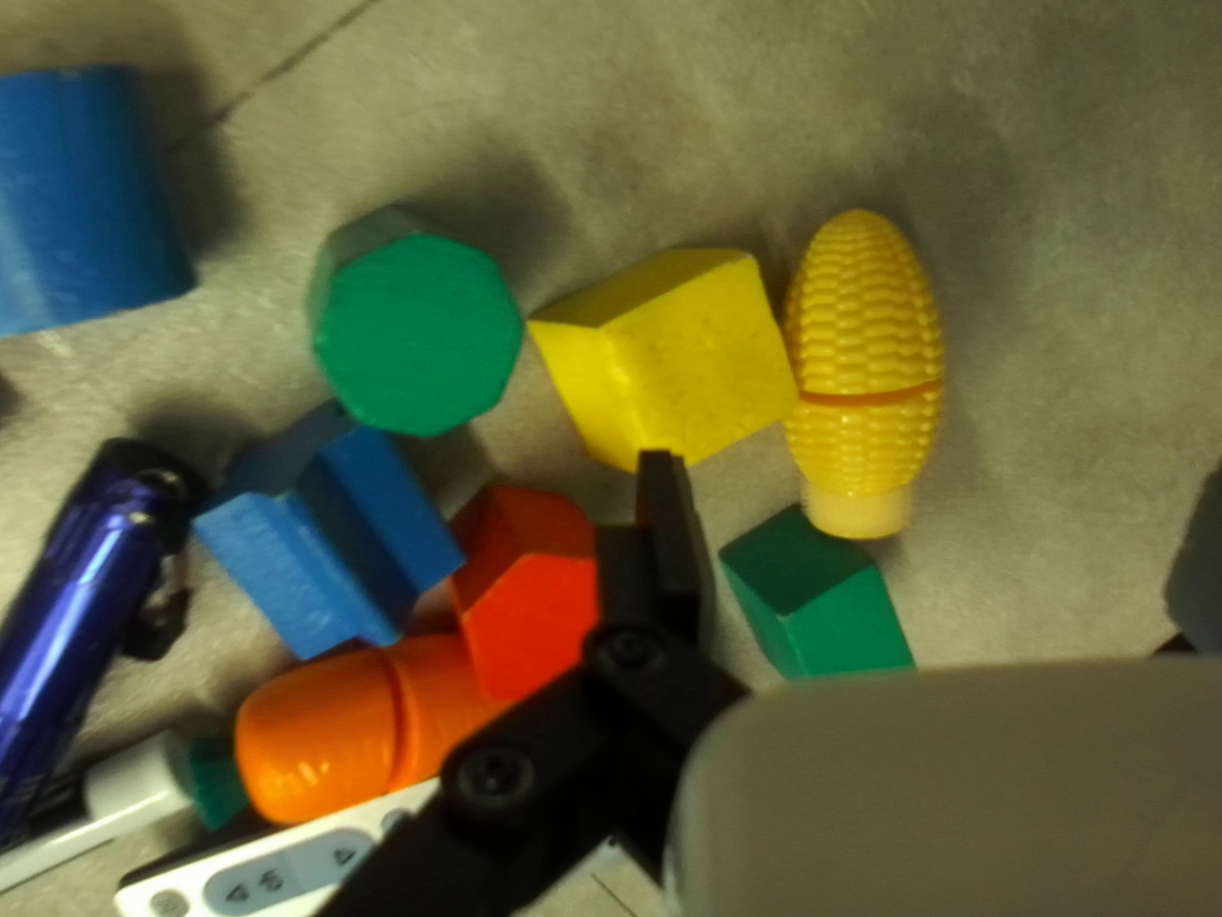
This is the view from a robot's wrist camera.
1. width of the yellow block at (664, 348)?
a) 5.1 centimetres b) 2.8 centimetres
a
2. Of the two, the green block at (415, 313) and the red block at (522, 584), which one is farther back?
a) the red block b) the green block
a
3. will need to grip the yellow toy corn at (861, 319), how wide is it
3.2 centimetres
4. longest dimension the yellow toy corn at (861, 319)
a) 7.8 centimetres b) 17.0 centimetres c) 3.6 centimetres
a
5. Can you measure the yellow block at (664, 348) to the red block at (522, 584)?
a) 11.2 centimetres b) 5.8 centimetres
b
